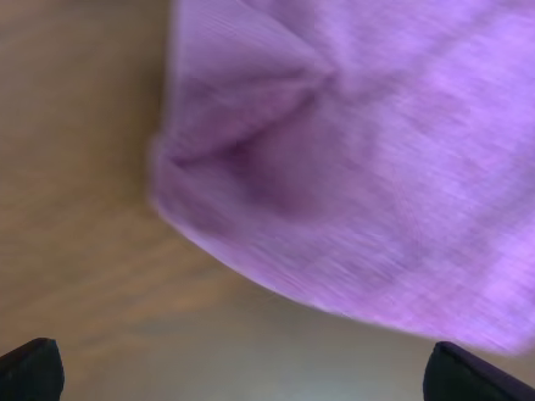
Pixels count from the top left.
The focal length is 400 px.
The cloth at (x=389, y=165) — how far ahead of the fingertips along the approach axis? approximately 0.138 meters
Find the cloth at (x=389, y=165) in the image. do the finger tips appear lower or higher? lower
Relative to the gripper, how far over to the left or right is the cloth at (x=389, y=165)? right 0.083 meters
